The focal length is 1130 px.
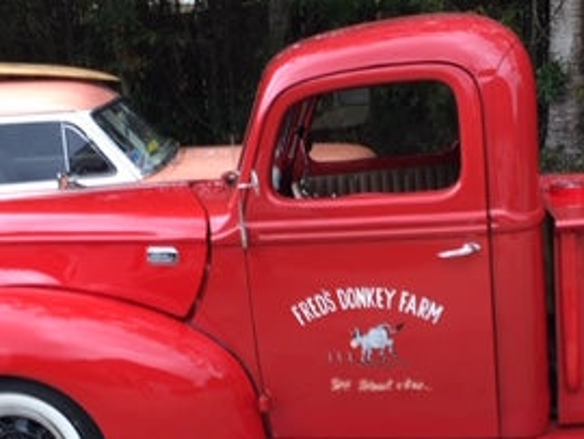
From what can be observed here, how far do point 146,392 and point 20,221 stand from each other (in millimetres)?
925

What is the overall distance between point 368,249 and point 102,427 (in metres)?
1.16

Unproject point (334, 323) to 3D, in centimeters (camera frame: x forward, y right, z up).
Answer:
(411, 15, -38)

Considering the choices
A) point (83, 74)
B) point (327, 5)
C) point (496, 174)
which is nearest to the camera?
point (496, 174)

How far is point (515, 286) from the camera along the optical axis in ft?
13.0

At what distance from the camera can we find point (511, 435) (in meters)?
4.06

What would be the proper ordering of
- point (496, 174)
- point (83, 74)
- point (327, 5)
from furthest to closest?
point (327, 5) > point (83, 74) > point (496, 174)

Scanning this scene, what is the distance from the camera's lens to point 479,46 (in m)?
4.03

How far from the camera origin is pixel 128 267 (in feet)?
14.2

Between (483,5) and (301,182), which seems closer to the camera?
(301,182)

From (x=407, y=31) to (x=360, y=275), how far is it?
89cm

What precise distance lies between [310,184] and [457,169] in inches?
23.3

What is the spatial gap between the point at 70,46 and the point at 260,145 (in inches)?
274

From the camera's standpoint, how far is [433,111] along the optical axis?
5.15 m

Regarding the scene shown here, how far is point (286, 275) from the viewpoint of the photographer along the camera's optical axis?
4.14 meters

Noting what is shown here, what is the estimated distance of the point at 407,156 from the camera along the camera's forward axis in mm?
4832

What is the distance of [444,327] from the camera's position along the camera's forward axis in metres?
4.03

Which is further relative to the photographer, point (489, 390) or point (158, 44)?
point (158, 44)

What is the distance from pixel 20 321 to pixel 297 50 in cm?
141

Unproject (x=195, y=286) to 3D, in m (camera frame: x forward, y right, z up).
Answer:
(4.25, -0.36, -0.25)

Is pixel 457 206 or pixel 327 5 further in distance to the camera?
pixel 327 5

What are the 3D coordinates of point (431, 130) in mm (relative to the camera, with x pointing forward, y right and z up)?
(5437, 667, 419)

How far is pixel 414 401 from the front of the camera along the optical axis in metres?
4.09
